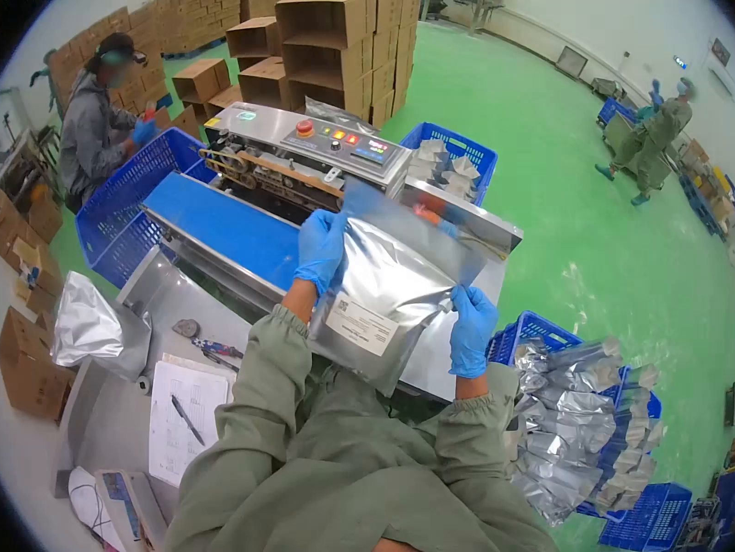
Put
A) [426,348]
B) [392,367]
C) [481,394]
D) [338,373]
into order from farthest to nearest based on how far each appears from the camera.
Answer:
1. [338,373]
2. [426,348]
3. [392,367]
4. [481,394]

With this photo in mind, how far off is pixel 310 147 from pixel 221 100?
1.605 meters

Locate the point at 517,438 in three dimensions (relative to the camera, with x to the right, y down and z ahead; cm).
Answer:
(43.7, 48.0, 64.3)

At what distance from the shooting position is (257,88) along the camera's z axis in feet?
4.028

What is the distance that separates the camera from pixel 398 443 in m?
0.494

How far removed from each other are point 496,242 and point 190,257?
89.2cm

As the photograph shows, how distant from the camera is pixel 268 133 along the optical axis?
1.846 ft

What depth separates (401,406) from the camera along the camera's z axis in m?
0.965

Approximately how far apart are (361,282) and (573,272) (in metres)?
1.431

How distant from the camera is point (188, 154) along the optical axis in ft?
2.888

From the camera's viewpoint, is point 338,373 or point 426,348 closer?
point 426,348

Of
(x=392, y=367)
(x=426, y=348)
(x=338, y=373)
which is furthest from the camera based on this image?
(x=338, y=373)

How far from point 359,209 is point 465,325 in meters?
0.228

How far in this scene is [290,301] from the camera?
0.374 metres

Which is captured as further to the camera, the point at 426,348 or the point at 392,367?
the point at 426,348

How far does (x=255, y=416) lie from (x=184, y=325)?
1.418 feet

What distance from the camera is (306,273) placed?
38.0 centimetres

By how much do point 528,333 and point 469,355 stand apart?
2.113 ft

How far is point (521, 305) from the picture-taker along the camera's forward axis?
50.03 inches

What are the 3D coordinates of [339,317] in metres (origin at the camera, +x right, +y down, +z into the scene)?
(-0.042, 0.061, 0.415)

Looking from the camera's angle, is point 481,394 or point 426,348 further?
point 426,348

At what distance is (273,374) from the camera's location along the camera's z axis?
1.110 ft

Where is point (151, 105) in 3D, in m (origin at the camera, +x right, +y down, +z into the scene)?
(-1.036, -0.808, 0.853)
